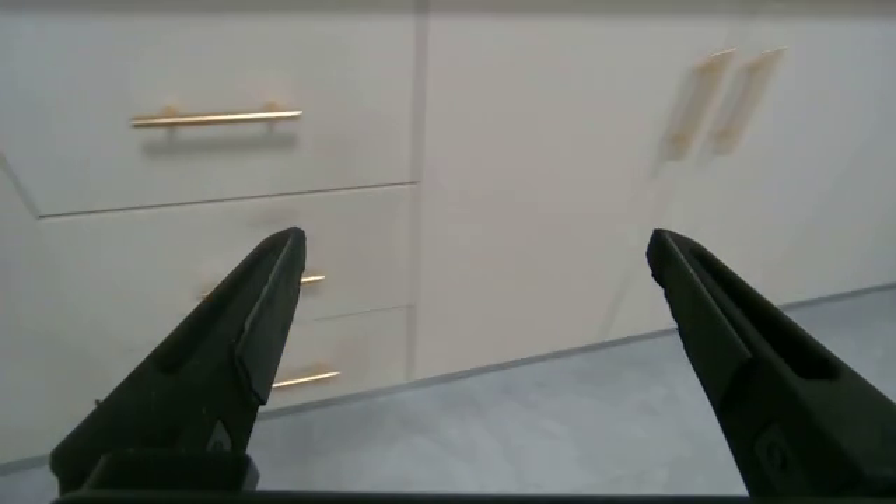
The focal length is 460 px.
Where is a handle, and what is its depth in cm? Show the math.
Location: (710, 69)
Opposite edges: (671, 153), (719, 52)
Size in the image = √((719 - 671)² + (153 - 52)²) = 112 px
Actual size ≈ 14.5 cm
Distance = focal length · actual size / size in the image = 460 · 14.5 / 112 = 59.6 cm
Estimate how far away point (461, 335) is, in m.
0.83
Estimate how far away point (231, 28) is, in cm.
41.1
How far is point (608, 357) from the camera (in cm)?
107.6
